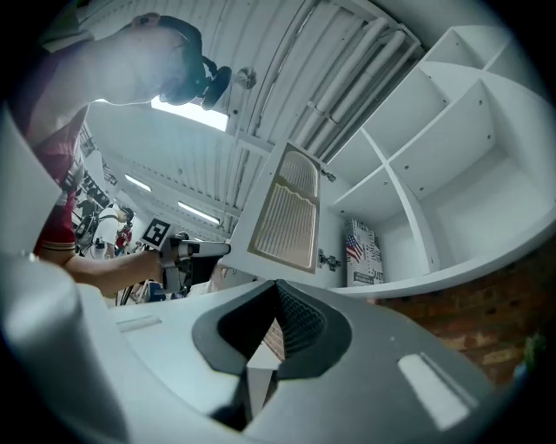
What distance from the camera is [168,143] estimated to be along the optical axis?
71.38 inches

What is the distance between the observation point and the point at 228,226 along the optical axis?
3.899 meters

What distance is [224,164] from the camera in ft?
6.793

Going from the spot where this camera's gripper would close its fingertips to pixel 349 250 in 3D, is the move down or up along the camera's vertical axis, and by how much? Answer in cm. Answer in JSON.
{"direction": "down", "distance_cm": 5.4}

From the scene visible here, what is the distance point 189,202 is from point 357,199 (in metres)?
3.830

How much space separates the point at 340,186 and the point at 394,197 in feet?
1.017

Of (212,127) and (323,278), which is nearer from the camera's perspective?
(323,278)

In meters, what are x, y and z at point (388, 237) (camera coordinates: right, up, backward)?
(0.439, -0.075, -0.432)

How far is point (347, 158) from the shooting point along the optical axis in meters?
0.613

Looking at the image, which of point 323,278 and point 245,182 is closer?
point 323,278

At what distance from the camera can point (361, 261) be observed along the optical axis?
375mm

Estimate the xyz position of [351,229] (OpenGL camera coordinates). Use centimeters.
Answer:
(26.1, -3.9, -43.6)

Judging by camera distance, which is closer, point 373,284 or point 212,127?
point 373,284

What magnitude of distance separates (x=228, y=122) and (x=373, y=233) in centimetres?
156.4

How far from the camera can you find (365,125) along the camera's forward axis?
0.454 meters

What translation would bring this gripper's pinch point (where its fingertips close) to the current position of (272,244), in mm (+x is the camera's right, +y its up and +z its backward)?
(-11, -22, -258)

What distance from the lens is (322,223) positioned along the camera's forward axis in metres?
0.478

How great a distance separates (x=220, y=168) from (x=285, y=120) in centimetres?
142.8

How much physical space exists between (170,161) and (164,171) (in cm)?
53.1

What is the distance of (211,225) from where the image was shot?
4.100m

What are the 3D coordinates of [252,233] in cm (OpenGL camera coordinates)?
(-7.3, -4.2, -35.7)

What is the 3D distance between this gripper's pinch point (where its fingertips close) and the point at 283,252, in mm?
265

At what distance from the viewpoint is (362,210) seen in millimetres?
470

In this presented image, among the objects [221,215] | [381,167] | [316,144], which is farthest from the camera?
[221,215]

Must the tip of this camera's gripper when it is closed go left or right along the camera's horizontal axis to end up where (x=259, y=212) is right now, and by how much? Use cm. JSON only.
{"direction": "left", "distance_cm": 5.2}

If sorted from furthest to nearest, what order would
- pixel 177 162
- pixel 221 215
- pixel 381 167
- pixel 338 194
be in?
pixel 221 215 → pixel 177 162 → pixel 338 194 → pixel 381 167

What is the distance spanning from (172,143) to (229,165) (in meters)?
1.220
